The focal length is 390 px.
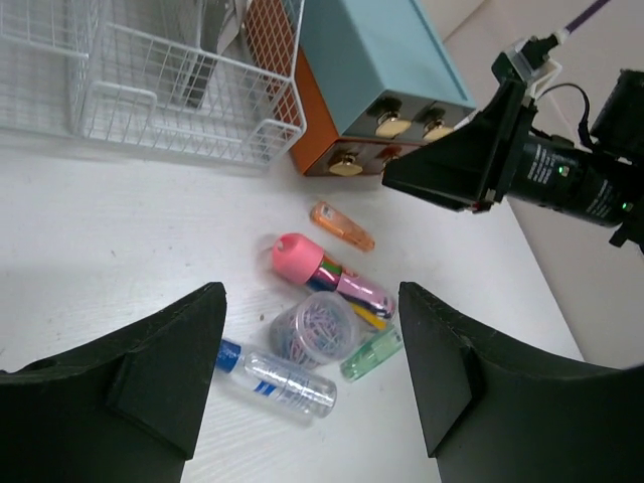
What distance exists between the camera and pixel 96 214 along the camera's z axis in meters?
0.306

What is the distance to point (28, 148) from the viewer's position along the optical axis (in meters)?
0.298

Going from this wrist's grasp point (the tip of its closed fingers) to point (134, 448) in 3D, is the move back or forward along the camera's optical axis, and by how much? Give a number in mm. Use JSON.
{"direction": "back", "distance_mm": 69}

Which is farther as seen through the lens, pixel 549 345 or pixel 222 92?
pixel 549 345

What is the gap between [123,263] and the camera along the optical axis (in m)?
0.302

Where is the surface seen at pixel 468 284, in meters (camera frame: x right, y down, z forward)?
(0.202, 0.052, 0.554)

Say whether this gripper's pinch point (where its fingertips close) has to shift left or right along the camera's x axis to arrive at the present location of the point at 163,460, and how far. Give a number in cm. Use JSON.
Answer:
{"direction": "left", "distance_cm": 3.3}

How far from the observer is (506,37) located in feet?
2.438

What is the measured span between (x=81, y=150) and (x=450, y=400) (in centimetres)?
34.5

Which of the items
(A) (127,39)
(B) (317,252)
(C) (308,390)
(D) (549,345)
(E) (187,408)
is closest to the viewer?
(E) (187,408)

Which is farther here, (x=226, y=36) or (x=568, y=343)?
(x=568, y=343)

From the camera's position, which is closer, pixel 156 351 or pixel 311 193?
pixel 156 351

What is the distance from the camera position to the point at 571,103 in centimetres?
66.4

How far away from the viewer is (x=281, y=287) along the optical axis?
37.5cm

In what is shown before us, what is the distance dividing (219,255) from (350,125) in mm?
175

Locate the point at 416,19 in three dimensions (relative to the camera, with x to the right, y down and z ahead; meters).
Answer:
(0.108, -0.270, 0.463)

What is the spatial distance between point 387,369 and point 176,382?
0.335 metres

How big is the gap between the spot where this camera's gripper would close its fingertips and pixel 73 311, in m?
0.208

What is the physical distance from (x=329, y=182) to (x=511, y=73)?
0.220m

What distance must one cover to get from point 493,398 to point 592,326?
0.727 metres

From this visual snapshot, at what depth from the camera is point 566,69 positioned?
66.6cm

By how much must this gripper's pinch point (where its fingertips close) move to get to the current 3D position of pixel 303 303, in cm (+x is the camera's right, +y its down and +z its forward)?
(-1.2, 3.0, 17.6)

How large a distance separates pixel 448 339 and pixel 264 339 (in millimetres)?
273

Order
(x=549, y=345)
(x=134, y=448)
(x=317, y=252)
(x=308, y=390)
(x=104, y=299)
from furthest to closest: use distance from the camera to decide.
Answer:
(x=549, y=345) → (x=317, y=252) → (x=308, y=390) → (x=104, y=299) → (x=134, y=448)

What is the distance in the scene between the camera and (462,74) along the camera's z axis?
32.12 inches

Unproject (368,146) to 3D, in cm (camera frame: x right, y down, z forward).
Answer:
(4.9, -11.2, 43.7)

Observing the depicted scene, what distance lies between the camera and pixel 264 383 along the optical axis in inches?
11.81
